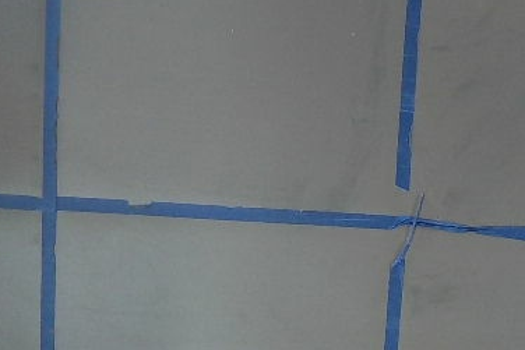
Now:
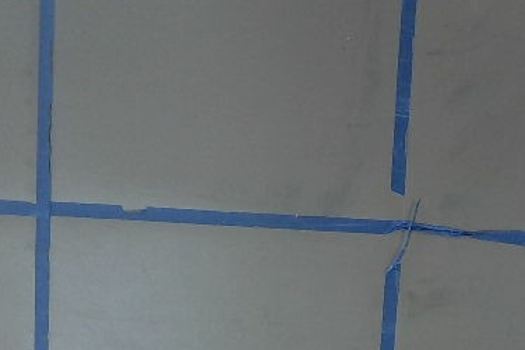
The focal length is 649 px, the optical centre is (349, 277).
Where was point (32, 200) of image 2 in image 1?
[38, 194]
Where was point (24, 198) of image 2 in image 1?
[30, 193]
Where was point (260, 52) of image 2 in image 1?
[265, 47]
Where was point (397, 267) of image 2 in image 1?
[401, 262]
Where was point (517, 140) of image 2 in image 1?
[522, 135]
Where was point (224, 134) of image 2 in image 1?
[229, 129]
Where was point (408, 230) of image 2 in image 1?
[412, 226]
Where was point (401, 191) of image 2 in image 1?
[406, 187]
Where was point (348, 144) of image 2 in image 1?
[353, 139]
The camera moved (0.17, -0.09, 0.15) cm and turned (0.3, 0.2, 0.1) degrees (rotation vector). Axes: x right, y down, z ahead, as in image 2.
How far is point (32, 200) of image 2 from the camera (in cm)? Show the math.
Same point in image 1: (38, 194)
Lens distortion: small
With the camera's turn undone = (38, 194) rotated by (-0.3, -0.2, -0.1) degrees = (35, 198)
Disparity in x = 35 - 32 = 3 px, too small to triangulate
Depth: about 44.7 cm
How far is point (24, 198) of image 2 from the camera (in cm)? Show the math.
Same point in image 1: (30, 193)
Lens distortion: small
With the camera's turn undone = (30, 193) rotated by (-0.3, -0.2, -0.1) degrees = (27, 197)
Disparity in x = 27 - 24 = 3 px, too small to triangulate
Depth: about 44.7 cm
